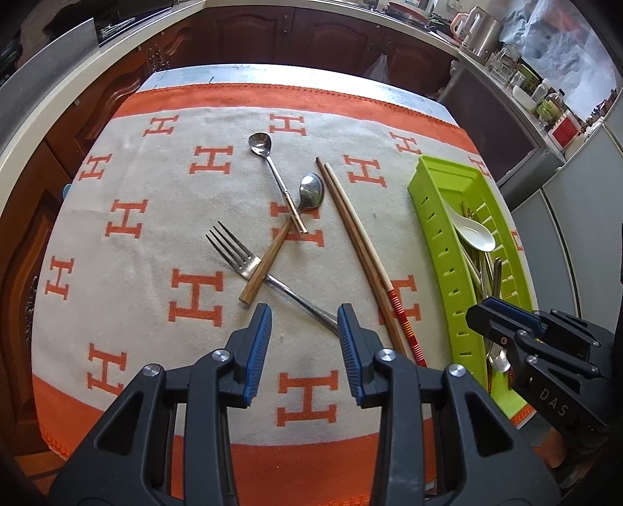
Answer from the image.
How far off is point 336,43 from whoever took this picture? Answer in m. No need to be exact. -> 0.70 m
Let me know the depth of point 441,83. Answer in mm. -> 803 mm
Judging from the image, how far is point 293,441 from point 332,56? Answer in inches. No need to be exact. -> 44 in
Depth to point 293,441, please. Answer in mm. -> 136 mm
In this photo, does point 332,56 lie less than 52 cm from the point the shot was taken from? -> no
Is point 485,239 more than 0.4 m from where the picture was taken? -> no
